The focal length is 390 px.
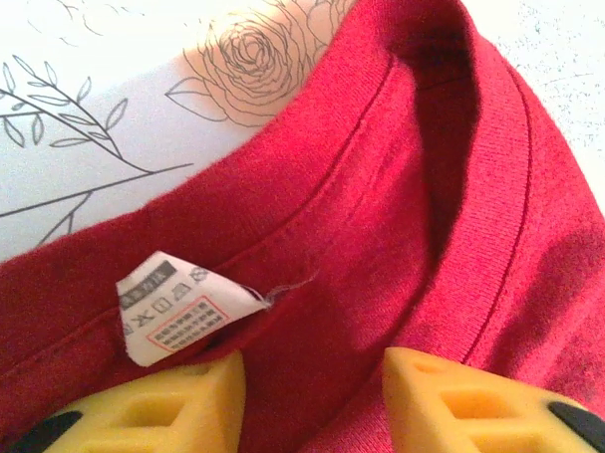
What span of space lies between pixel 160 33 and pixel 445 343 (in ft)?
0.35

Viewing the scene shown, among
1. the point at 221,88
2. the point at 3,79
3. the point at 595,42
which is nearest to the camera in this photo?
the point at 3,79

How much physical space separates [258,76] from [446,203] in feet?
0.21

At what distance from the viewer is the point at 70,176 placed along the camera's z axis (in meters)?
0.09

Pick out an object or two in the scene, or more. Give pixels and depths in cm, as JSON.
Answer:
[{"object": "small white care label", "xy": [177, 308], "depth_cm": 7.8}]

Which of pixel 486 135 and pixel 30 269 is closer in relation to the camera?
pixel 30 269

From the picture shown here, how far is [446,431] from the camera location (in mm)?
58

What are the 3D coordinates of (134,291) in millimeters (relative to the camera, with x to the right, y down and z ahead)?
(-33, 13, 76)

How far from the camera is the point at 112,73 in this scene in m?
0.09

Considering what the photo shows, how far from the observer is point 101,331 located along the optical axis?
0.263 ft

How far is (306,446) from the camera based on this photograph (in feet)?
0.31

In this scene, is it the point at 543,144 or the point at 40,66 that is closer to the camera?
the point at 40,66

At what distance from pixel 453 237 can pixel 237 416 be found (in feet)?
0.23

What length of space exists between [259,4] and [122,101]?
0.05 meters

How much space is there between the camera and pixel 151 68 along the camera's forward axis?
0.10 m

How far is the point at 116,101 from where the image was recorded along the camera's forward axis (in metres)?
0.09

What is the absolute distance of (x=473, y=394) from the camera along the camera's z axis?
71 mm

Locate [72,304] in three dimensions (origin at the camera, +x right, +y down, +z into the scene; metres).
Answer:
(-0.046, 0.016, 0.078)
